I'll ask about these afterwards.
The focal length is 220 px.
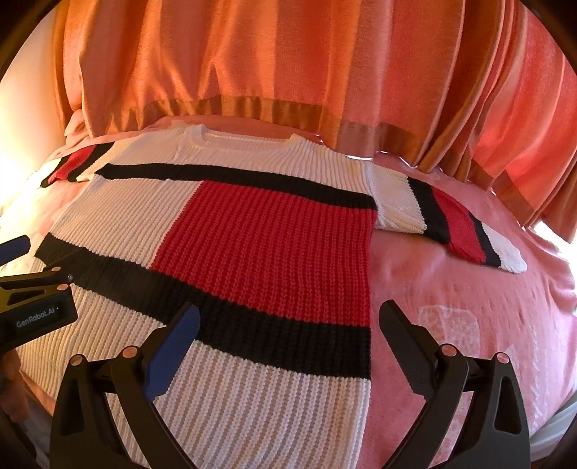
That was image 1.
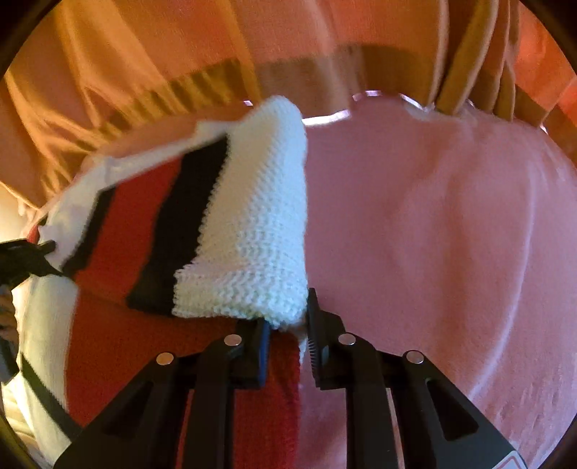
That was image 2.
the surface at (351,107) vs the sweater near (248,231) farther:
The surface at (351,107)
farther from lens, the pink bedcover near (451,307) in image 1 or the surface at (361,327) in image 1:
The pink bedcover near (451,307) in image 1
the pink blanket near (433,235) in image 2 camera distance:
118 millimeters
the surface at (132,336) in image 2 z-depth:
104 millimeters
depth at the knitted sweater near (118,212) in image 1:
234 millimeters
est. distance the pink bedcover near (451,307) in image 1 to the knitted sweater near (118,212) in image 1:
441 millimeters
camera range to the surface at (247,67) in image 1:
353 millimeters
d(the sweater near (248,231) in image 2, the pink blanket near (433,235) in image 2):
109 millimeters
